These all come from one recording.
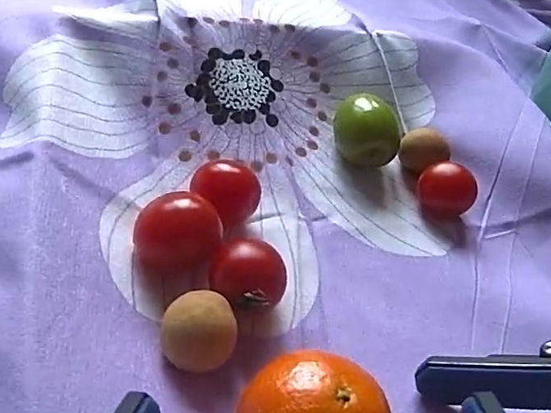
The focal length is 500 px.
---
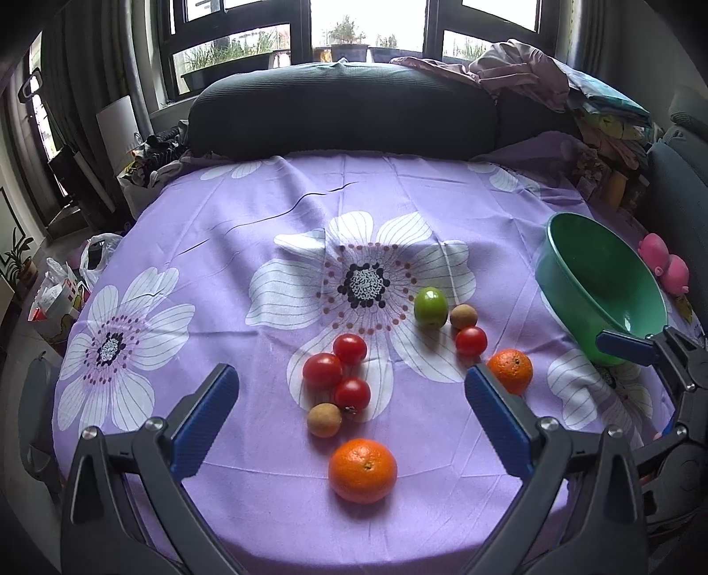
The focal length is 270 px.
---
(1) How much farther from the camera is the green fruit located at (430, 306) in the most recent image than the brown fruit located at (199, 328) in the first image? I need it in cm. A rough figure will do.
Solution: 9 cm
